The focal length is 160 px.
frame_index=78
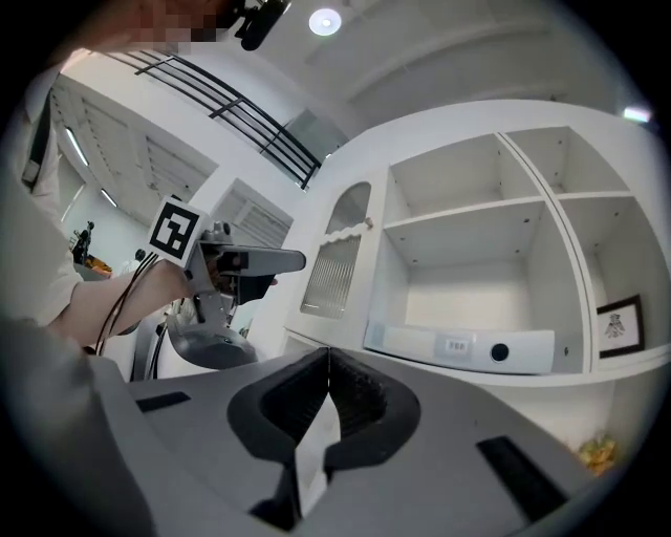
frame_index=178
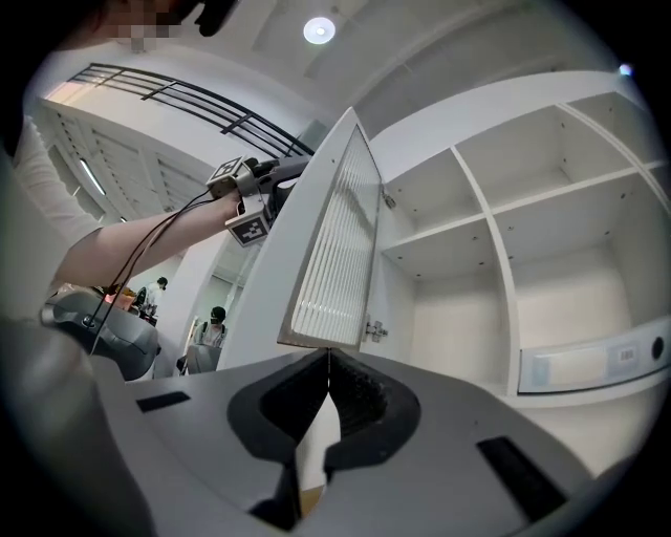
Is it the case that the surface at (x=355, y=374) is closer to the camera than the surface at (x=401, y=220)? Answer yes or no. yes
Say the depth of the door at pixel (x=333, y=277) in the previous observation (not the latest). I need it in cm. 44.8
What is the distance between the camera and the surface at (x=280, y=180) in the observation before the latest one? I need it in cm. 168.8
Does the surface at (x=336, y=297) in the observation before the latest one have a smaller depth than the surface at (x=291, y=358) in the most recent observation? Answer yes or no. no
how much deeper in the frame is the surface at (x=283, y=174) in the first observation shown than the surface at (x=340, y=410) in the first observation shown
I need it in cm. 163.3
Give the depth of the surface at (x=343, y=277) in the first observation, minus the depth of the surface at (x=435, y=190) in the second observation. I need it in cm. -9.1
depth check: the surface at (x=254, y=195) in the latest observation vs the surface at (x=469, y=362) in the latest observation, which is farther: surface at (x=469, y=362) in the latest observation
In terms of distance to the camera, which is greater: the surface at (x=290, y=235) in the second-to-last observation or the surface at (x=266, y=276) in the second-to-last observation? surface at (x=290, y=235) in the second-to-last observation
